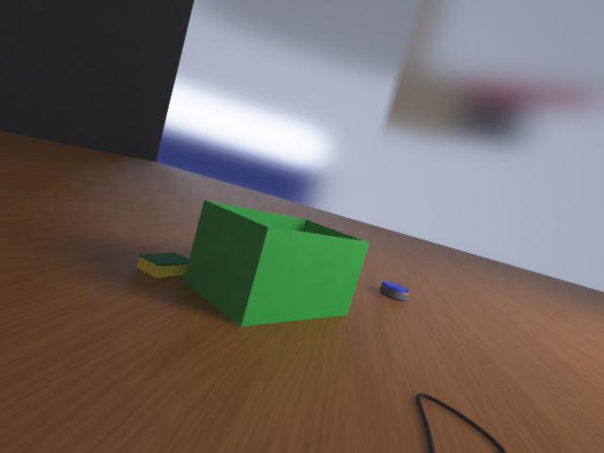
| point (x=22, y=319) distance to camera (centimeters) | 44.9 |
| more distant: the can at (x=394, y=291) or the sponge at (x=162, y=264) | can |
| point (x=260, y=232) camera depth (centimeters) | 60.0 |
